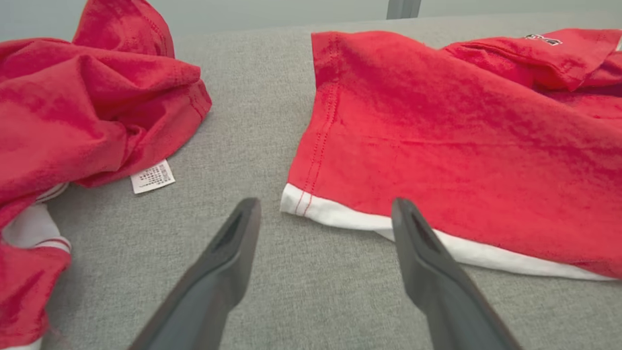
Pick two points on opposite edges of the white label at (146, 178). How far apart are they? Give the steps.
Actual span: about 2.6 cm
Endpoints: (132, 184), (171, 170)
Span in the image = sqrt((171 - 132)^2 + (184 - 170)^2) = 41 px
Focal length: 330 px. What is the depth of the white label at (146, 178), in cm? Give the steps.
Depth = focal length * actual span / span in the image = 330 * 2.6 / 41 = 20.9 cm
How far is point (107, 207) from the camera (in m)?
0.210
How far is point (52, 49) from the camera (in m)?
0.200
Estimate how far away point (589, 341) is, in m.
0.166
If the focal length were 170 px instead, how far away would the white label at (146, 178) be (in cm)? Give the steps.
Depth = focal length * actual span / span in the image = 170 * 2.6 / 41 = 10.8 cm
